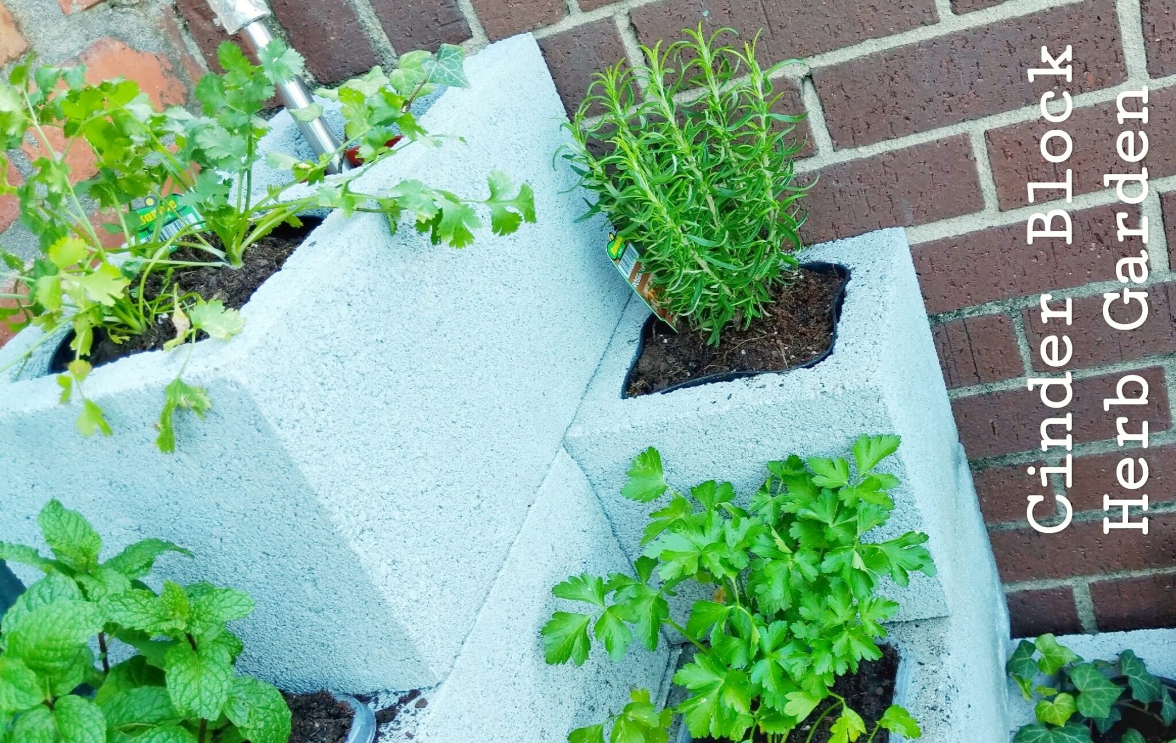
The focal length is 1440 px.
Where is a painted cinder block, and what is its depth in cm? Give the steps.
Pixel: (799, 413)
Edges: (569, 430), (950, 406)
Size in the image = √((950 − 569)² + (430 − 406)²) = 382 px
Physical size ≈ 24.9 cm
Distance = focal length × physical size / size in the image = 1440 × 24.9 / 382 = 93.9 cm
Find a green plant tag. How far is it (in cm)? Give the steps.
Pixel: (638, 277)
Edges: (609, 235), (675, 329)
Size in the image = √((675 − 609)² + (329 − 235)²) = 115 px
Physical size ≈ 8.0 cm
Distance = focal length × physical size / size in the image = 1440 × 8.0 / 115 = 100.2 cm
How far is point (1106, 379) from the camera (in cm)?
110.1
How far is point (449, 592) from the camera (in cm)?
83.6
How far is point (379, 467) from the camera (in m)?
0.798
